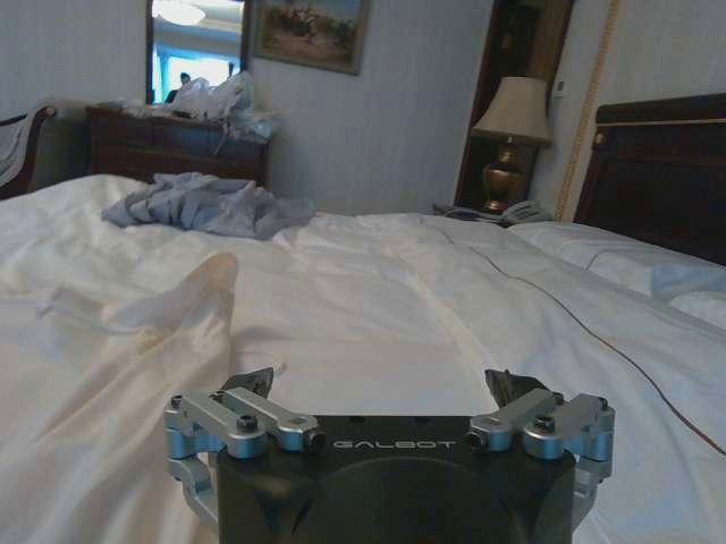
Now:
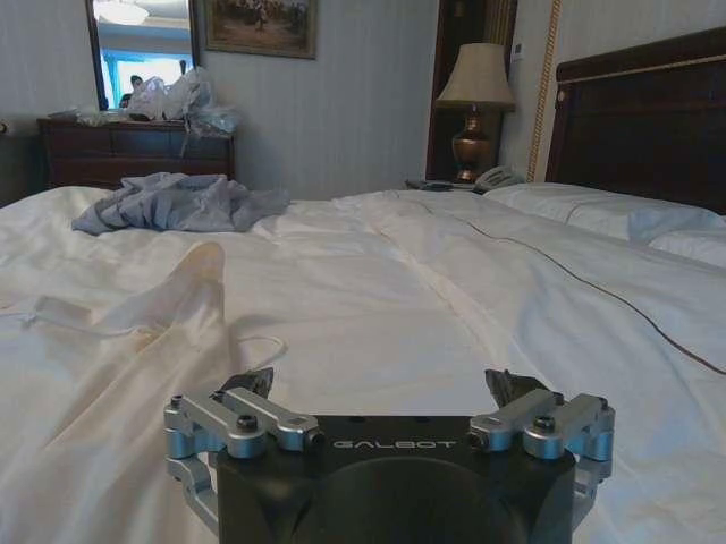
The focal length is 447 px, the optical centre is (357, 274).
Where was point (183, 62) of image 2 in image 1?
[231, 65]
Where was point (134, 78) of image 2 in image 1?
[183, 76]
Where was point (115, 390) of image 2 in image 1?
[112, 390]
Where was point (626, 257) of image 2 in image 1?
[642, 314]
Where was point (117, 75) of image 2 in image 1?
[168, 71]
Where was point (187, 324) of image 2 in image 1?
[193, 331]
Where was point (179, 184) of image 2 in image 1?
[209, 186]
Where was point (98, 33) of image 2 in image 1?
[154, 30]
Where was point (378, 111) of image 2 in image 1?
[414, 132]
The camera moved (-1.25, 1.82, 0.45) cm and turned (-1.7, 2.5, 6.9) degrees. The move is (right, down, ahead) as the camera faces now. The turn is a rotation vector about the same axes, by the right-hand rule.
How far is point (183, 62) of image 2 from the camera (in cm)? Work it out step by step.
Match in image 1: (231, 65)
Lens distortion: small
Corrected for the turn = (231, 65) rotated by (1.7, -2.5, -6.9) degrees = (182, 64)
Parallax in y = 64 - 62 = 2 px, too small to triangulate
Depth ≈ 317.4 cm
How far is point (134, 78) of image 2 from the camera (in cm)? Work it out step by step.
Match in image 1: (183, 76)
Lens distortion: small
Corrected for the turn = (183, 76) rotated by (1.7, -2.5, -6.9) degrees = (133, 80)
Parallax in y = 80 - 78 = 2 px, too small to triangulate
Depth ≈ 313.8 cm
